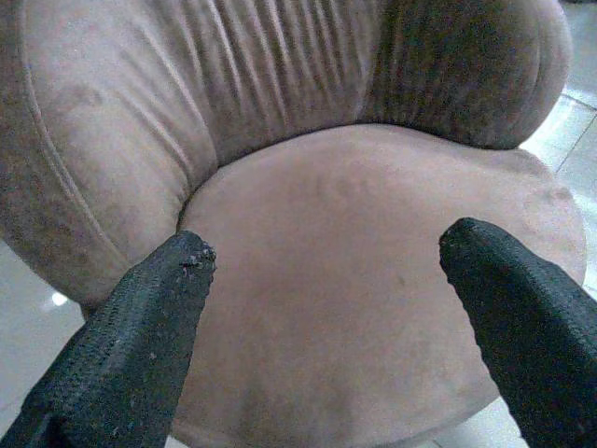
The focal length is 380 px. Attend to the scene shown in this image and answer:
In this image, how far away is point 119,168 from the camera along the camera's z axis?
1.457 ft

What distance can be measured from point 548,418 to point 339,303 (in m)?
0.405

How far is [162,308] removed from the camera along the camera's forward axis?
7.3 cm

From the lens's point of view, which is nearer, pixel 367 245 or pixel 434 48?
pixel 367 245

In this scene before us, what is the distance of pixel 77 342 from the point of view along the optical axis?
2.48 inches

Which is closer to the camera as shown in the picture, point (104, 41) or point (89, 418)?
point (89, 418)

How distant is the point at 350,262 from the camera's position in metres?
0.505

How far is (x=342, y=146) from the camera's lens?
2.354 feet

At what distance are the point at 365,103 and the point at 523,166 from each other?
0.319 meters

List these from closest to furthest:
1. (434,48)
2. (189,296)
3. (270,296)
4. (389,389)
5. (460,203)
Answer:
(189,296) → (389,389) → (270,296) → (460,203) → (434,48)

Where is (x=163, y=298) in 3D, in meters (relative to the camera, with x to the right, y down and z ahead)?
(-0.026, 0.014, 0.075)

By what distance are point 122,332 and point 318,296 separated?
1.382ft

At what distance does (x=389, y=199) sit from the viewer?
59.2 cm

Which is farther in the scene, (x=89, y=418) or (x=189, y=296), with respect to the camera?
(x=189, y=296)

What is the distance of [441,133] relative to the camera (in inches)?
29.87

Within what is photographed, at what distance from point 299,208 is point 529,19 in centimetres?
47.7

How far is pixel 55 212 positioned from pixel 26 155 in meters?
0.060

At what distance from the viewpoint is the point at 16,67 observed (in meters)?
0.384

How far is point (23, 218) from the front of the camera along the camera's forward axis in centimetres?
37.9

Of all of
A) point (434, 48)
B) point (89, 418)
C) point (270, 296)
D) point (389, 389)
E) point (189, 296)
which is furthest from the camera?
point (434, 48)

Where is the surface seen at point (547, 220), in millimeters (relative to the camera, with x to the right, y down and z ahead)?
(384, -6, 589)

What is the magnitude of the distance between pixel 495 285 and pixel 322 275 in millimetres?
417

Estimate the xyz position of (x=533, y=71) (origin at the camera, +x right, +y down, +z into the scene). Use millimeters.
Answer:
(386, -253, 628)
